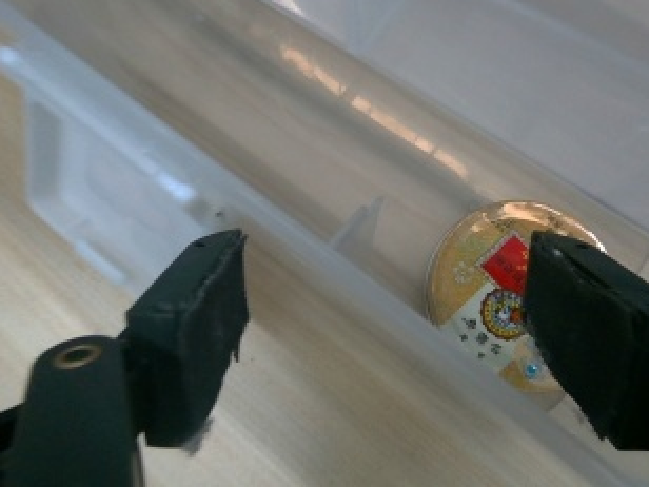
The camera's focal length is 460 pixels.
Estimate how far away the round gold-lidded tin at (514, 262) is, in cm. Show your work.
True size ≈ 6.1 cm
Endpoints: (487, 364), (530, 203)
Size in pixels = √((530 − 487)² + (364 − 203)²) = 167 px
Depth = focal length × true size / size in pixels = 460 × 6.1 / 167 = 16.8 cm
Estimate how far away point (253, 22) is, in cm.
22.8
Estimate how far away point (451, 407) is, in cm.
17.8
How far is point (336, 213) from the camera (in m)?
0.200
